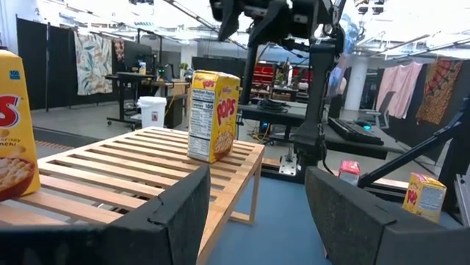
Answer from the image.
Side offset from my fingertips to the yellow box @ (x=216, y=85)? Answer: Left by 3.9 cm
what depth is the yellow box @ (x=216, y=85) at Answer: Roughly 31.7 cm
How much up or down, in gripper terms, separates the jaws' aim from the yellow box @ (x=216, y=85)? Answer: Up by 0.8 cm
